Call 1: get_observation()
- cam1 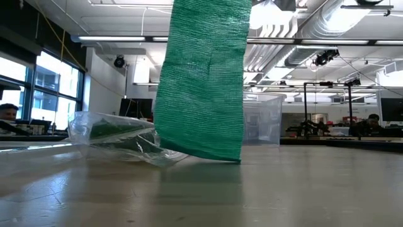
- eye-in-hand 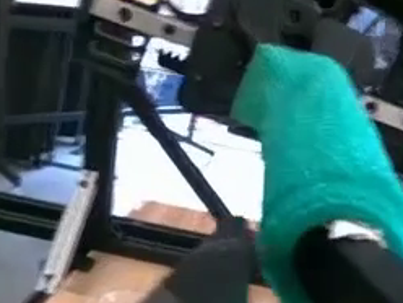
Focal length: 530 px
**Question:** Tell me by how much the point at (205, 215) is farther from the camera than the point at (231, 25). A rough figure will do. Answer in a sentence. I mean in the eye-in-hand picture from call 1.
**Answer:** With the point at (231, 25) set to zero depth, the point at (205, 215) sits at 0.6m.

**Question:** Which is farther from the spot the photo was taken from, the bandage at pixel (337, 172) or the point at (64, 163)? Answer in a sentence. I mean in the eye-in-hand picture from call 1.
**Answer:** Of the bandage at pixel (337, 172) and the point at (64, 163), the one sitting further away is the point at (64, 163).

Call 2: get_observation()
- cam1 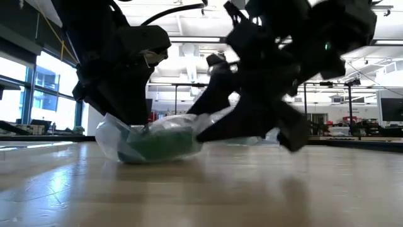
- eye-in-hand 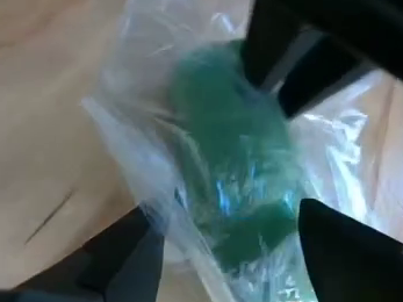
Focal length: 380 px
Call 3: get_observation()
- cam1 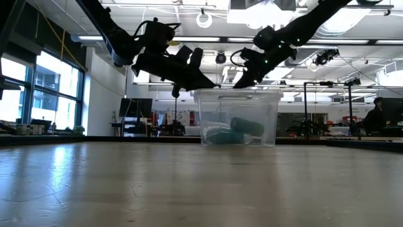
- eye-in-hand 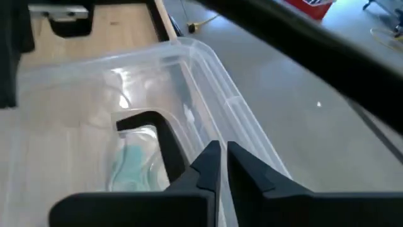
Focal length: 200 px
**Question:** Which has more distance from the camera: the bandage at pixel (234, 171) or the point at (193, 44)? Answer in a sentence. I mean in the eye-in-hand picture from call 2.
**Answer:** Comparing how far the point at (193, 44) and the bandage at pixel (234, 171) are from the camera, the farther is the point at (193, 44).

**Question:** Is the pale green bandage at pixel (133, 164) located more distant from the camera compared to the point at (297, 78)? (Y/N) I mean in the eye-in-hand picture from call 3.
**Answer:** N

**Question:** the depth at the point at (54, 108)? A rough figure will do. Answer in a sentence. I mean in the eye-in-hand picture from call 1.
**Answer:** Relative to the camera, the point at (54, 108) sits at a depth of 2.9m.

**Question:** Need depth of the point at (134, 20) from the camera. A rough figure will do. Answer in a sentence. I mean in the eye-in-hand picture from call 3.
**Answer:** The picture puts the point at (134, 20) at a depth of 0.5m.

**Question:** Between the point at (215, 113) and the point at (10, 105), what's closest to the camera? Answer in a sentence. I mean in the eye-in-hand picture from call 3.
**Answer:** The point at (215, 113) and the point at (10, 105) differ in depth, and the closer of them is the point at (10, 105).

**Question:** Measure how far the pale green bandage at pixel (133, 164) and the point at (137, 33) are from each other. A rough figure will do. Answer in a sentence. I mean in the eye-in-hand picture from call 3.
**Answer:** Measured in 3D, the distance from the pale green bandage at pixel (133, 164) to the point at (137, 33) is 0.3m.

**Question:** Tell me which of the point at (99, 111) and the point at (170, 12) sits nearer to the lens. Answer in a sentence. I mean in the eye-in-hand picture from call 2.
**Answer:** Measured from the camera, the closer of the point at (99, 111) and the point at (170, 12) is the point at (99, 111).

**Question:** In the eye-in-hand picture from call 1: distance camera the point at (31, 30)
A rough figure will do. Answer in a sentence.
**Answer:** The scene depth at the point at (31, 30) is 2.7m.

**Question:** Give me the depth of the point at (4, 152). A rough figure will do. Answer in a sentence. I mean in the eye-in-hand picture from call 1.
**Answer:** The point at (4, 152) sits 2.8m from the camera.

